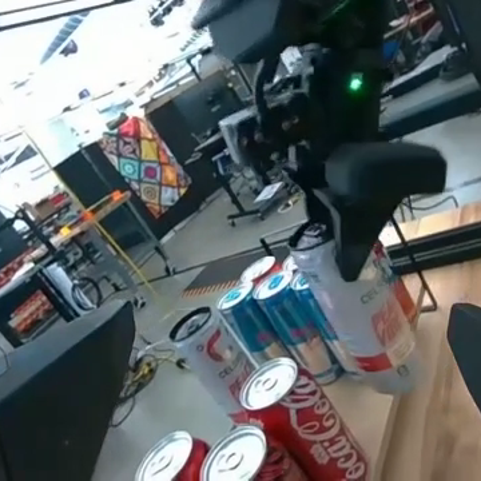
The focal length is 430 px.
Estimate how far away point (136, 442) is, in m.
2.305
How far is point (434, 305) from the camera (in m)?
0.586
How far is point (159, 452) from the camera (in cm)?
35.5
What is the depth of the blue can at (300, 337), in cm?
49.9
